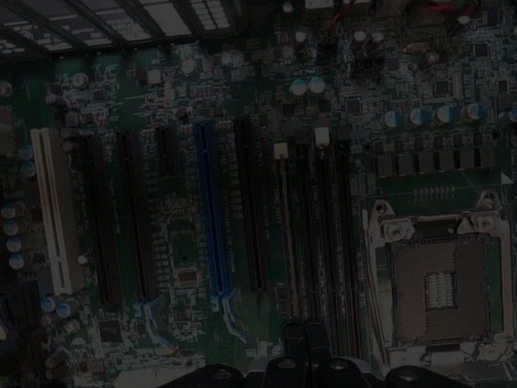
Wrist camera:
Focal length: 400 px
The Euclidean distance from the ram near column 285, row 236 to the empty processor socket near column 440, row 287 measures 0.087m.
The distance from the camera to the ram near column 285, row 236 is 0.212m.
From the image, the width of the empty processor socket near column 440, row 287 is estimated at 0.048m.
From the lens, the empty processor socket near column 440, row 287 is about 0.212m away.
